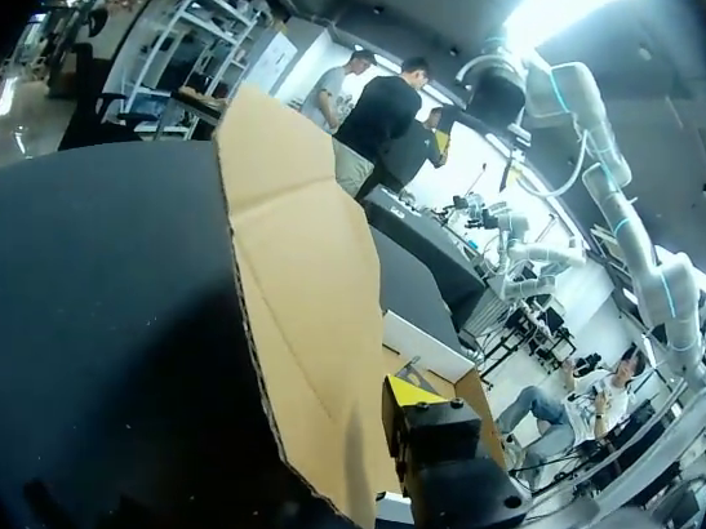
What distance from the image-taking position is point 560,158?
3.364 metres

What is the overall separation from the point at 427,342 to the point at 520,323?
416.3 cm

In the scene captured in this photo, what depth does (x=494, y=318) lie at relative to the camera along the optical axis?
1833mm

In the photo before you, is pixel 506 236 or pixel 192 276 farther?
pixel 506 236

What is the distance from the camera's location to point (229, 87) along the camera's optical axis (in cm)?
275.6

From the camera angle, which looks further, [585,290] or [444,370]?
[585,290]

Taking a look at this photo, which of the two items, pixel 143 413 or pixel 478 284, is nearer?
pixel 143 413

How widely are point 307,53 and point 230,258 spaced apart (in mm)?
4788

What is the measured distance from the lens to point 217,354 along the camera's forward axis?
0.169 metres

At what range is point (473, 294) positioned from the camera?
49.12 inches

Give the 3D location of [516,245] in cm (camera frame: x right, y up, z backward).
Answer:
(89.4, 11.6, -129.5)

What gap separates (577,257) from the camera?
3.543 feet

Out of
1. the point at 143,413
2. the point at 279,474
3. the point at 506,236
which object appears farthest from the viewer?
the point at 506,236

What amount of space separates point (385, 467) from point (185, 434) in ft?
0.469

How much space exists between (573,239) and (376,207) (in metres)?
1.133

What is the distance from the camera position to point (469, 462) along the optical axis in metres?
0.060

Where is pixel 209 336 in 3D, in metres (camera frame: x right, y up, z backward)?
(-0.107, -0.052, -0.177)

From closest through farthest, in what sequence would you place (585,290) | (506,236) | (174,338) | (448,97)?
(174,338) < (506,236) < (448,97) < (585,290)

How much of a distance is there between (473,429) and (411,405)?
0.024 metres

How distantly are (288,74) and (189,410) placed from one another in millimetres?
4758

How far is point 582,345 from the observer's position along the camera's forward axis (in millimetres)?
4557

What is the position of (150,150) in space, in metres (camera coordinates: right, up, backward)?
(-0.357, 0.211, -0.352)

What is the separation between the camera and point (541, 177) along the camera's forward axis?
12.162 ft
